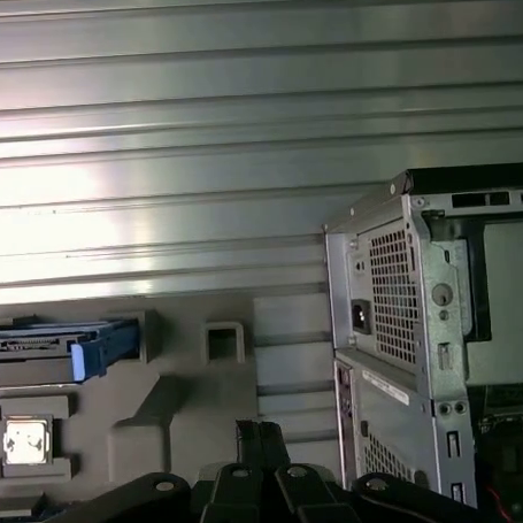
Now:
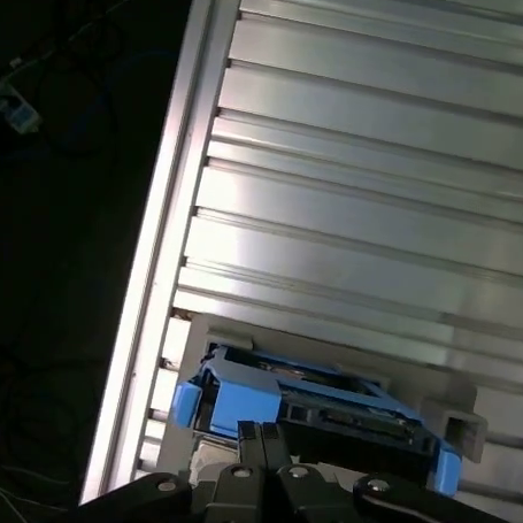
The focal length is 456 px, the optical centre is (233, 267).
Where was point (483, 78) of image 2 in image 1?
[186, 23]
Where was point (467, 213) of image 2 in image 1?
[204, 146]
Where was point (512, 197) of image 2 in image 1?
[240, 121]
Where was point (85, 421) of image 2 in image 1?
hidden
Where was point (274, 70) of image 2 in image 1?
out of view
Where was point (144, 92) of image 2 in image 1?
hidden
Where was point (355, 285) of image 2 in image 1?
[121, 240]
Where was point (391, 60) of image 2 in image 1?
[99, 28]
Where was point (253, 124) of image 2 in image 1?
out of view
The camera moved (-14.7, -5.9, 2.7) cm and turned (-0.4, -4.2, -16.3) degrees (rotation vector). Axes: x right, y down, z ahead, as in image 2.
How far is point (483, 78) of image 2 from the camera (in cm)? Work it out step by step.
Match in image 1: (186, 23)
Lens distortion: small
Corrected for the turn = (186, 23) rotated by (0.4, 4.2, 16.3) degrees = (290, 20)
Parallax in x = 290 − 483 = -193 px
Pixels from centre = 290 − 233 = 57 px
Depth = (focal length × move right − pixels from centre × move ahead) ÷ parallax = (456 × (-14.7) − 57 × 2.7) ÷ (-193) = (-6703.2 − 153.9) ÷ (-193) = -6857.1 ÷ (-193) = 35.5 cm
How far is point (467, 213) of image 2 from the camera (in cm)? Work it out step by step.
Match in image 1: (204, 146)
Lens distortion: small
Corrected for the turn = (204, 146) rotated by (0.4, 4.2, 16.3) degrees = (273, 144)
Parallax in x = 273 − 467 = -194 px
Pixels from centre = 273 − 233 = 40 px
Depth = (focal length × move right − pixels from centre × move ahead) ÷ parallax = (456 × (-14.7) − 40 × 2.7) ÷ (-194) = (-6703.2 − 108) ÷ (-194) = -6811.2 ÷ (-194) = 35.1 cm
